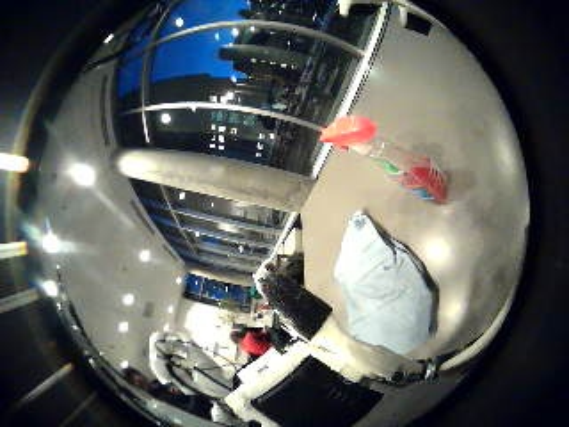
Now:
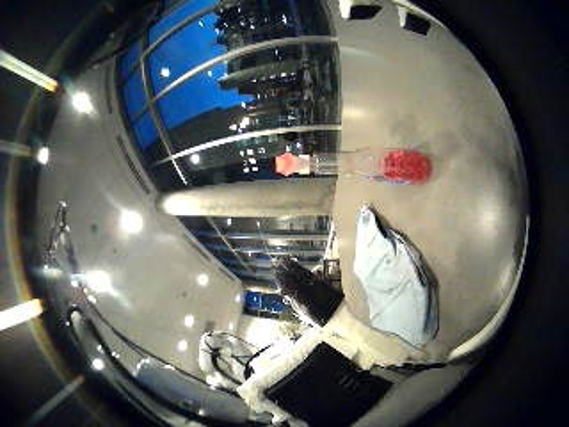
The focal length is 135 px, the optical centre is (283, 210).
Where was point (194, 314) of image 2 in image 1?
[135, 292]
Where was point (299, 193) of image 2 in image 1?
[268, 182]
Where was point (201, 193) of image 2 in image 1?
[162, 157]
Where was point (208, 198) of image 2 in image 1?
[168, 165]
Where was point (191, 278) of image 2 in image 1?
[133, 251]
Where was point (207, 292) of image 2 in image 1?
[148, 270]
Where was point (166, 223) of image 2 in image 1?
[116, 183]
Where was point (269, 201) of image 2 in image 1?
[234, 184]
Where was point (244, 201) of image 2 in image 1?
[206, 177]
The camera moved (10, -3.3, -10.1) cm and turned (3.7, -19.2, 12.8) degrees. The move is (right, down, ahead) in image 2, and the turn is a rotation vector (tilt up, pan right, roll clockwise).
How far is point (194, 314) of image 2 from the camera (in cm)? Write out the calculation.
Same point in image 1: (135, 292)
Lens distortion: too large to triangulate
Depth by eye ≈ 315.5 cm
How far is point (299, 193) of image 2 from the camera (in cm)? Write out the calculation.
Same point in image 1: (268, 182)
Lens distortion: small
With the camera's turn undone = (268, 182) rotated by (-3.7, 19.2, -12.8) degrees = (308, 190)
Shift in x = 308 - 299 = 9 px, too small to triangulate
Depth by eye ≈ 189.6 cm
